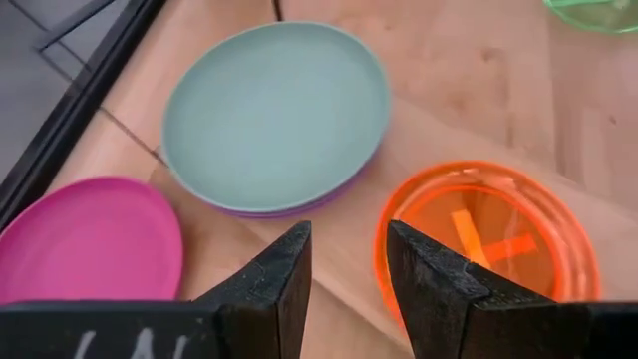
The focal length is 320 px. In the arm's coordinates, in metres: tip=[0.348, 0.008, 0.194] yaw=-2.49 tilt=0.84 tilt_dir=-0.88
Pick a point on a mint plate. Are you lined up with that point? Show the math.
Mint plate: pixel (274, 115)
Going straight down, the gripper lands at: (346, 301)
Error right in the image ≈ -0.061 m
Error up in the image ≈ 0.164 m
Image right, in the arm's axes = (cos(yaw), sin(yaw)) = (cos(-2.49), sin(-2.49)) = (-0.795, -0.606)
Image up, in the arm's axes = (-sin(yaw), cos(yaw)) = (0.606, -0.795)
Move = error right × image right + error up × image up = -0.061 × (-0.795, -0.606) + 0.164 × (0.606, -0.795) = (0.148, -0.093) m
New position = tip + move = (0.348, 0.008) + (0.148, -0.093) = (0.496, -0.085) m
Distance to move = √(0.148² + (-0.093)²) = 0.175 m
Lined up (within 0.02 m)? 0.175 ≥ 0.02, so no
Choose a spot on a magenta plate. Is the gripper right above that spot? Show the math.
Magenta plate: pixel (91, 239)
Going straight down, the gripper lands at: (346, 301)
Error right in the image ≈ -0.254 m
Error up in the image ≈ 0.066 m
Image right, in the arm's axes = (cos(yaw), sin(yaw)) = (cos(-2.49), sin(-2.49)) = (-0.795, -0.606)
Image up, in the arm's axes = (-sin(yaw), cos(yaw)) = (0.606, -0.795)
Move = error right × image right + error up × image up = -0.254 × (-0.795, -0.606) + 0.066 × (0.606, -0.795) = (0.242, 0.101) m
New position = tip + move = (0.348, 0.008) + (0.242, 0.101) = (0.590, 0.109) m
Distance to move = √(0.242² + 0.101²) = 0.262 m
Lined up (within 0.02 m)? 0.262 ≥ 0.02, so no
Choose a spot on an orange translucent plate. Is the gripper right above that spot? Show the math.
Orange translucent plate: pixel (488, 239)
Going straight down, the gripper lands at: (346, 301)
Error right in the image ≈ 0.113 m
Error up in the image ≈ 0.043 m
Image right, in the arm's axes = (cos(yaw), sin(yaw)) = (cos(-2.49), sin(-2.49)) = (-0.795, -0.606)
Image up, in the arm's axes = (-sin(yaw), cos(yaw)) = (0.606, -0.795)
Move = error right × image right + error up × image up = 0.113 × (-0.795, -0.606) + 0.043 × (0.606, -0.795) = (-0.064, -0.103) m
New position = tip + move = (0.348, 0.008) + (-0.064, -0.103) = (0.284, -0.095) m
Distance to move = √((-0.064)² + (-0.103)²) = 0.121 m
Lined up (within 0.02 m)? 0.121 ≥ 0.02, so no
